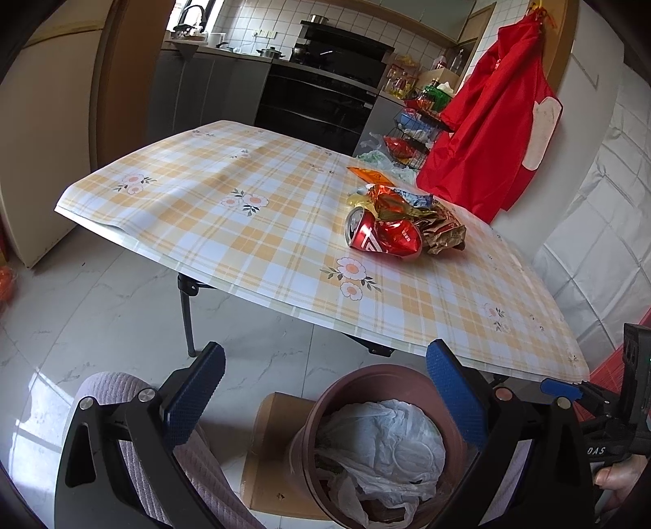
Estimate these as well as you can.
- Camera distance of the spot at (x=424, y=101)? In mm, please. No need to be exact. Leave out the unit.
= 1147
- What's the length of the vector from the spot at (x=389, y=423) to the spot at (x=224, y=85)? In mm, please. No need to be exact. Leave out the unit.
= 2303
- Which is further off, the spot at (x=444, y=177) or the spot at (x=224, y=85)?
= spot at (x=224, y=85)
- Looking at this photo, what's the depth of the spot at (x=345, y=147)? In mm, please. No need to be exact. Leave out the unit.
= 1932
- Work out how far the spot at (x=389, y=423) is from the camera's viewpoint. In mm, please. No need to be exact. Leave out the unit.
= 331
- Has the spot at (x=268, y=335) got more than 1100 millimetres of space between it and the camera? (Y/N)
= N
